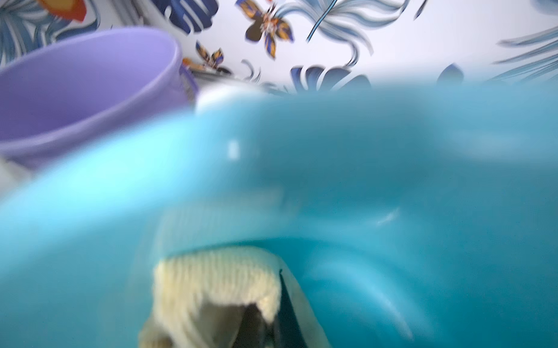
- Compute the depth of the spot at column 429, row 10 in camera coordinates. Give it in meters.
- The spot at column 429, row 10 sits about 0.294m away.
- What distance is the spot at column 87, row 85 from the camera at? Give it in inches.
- Depth: 11.0in.
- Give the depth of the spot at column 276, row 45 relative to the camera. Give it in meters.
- Close to 0.419m.
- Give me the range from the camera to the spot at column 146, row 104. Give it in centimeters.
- Roughly 17.4cm.
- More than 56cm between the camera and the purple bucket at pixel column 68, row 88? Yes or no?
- No
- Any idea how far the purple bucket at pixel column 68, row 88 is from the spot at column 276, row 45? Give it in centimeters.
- I get 35.3cm.
